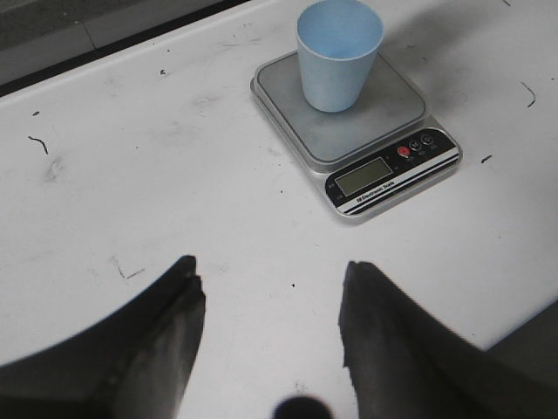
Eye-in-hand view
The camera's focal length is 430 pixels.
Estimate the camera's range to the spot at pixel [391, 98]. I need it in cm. 43.9 cm, roughly.
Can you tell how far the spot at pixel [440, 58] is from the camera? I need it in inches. 20.3 in from the camera.
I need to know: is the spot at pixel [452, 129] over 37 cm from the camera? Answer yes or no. Yes
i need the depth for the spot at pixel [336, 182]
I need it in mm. That's 407 mm.
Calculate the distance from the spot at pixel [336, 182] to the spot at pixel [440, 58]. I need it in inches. Roughly 9.2 in in a straight line.
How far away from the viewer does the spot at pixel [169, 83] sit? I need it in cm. The camera is 50.4 cm from the spot at pixel [169, 83].
